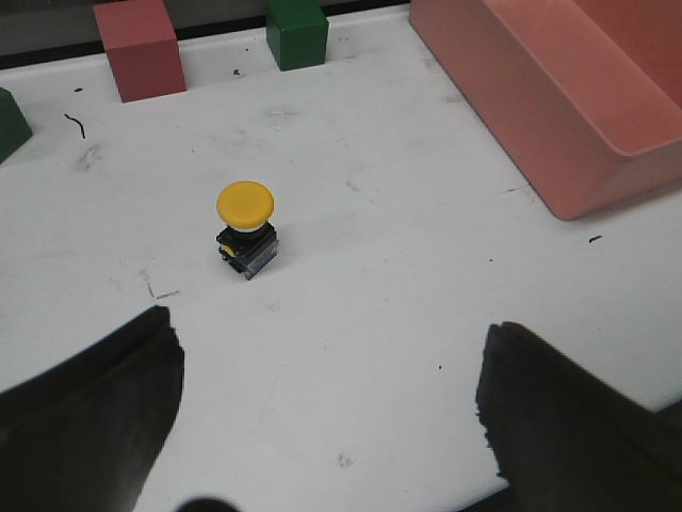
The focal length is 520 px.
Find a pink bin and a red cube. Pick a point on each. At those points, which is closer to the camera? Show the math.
Pink bin: pixel (573, 80), depth ≈ 56.8 cm
Red cube: pixel (135, 27), depth ≈ 45.1 cm
Compare the depths: 45.1 < 56.8
Closer to the camera: red cube
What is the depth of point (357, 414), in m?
0.356
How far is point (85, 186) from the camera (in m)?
0.432
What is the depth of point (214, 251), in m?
0.412
